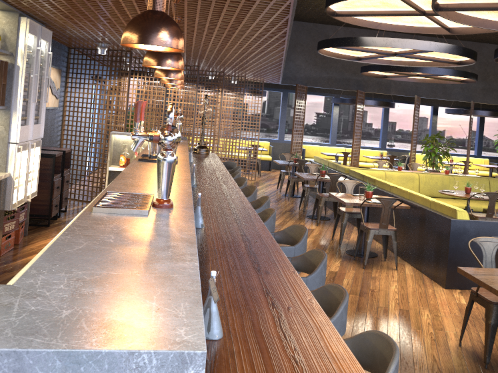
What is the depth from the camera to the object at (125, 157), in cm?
789.7
